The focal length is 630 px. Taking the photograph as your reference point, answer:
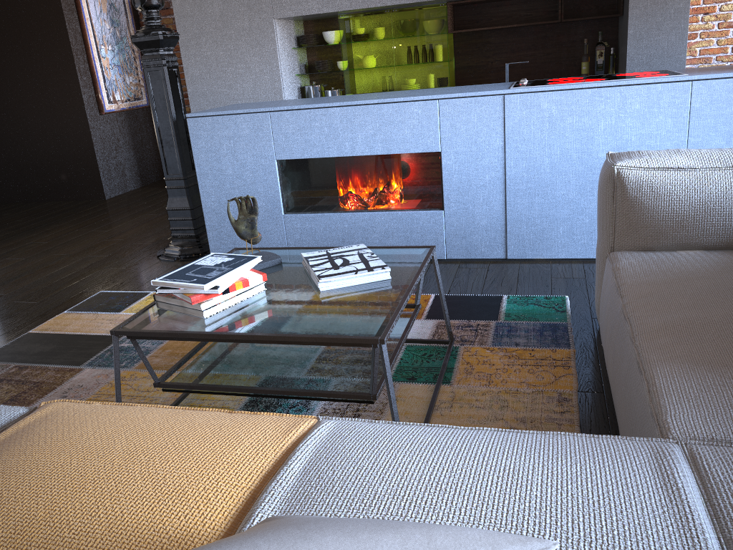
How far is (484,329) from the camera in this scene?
2454 millimetres

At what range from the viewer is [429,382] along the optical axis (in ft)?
6.89

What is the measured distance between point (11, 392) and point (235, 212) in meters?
1.56

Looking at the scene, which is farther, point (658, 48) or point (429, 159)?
point (658, 48)

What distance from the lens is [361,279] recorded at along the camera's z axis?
188 cm

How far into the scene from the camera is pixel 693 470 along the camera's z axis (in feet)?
3.32

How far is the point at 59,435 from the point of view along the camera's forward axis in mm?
1236

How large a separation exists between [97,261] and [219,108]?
1233mm

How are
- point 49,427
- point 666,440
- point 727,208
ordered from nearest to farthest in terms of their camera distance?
point 666,440
point 49,427
point 727,208

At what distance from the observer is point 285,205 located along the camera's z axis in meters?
3.46

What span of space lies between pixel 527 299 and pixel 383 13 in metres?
3.69

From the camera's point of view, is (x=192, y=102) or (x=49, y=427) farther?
(x=192, y=102)

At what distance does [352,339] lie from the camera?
4.99 ft

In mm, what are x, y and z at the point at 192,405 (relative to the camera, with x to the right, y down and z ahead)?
(-573, 418, 2096)

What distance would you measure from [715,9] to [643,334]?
15.9 feet

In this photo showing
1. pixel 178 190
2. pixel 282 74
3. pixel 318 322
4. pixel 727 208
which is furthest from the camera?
pixel 282 74

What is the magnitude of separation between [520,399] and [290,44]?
470 cm

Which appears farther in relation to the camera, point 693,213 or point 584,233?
point 584,233

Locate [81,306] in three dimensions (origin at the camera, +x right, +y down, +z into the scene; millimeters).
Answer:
(-1406, 137, 3128)

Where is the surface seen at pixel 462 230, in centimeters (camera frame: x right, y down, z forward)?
(49, -25, 324)

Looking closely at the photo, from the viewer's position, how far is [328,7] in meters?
5.25

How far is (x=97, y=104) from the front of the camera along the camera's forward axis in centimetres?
585

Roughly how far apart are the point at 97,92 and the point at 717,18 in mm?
5377
